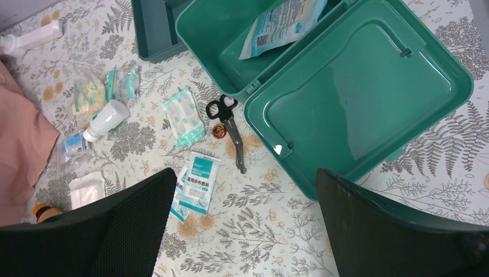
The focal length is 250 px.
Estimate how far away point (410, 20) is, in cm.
27.5
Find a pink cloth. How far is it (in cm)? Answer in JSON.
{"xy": [27, 133], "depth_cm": 59.9}
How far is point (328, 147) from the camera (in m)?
0.308
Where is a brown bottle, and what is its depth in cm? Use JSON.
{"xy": [43, 210], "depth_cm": 53.7}
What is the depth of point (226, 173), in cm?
43.5
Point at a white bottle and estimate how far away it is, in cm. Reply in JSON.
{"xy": [112, 115], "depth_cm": 48.7}
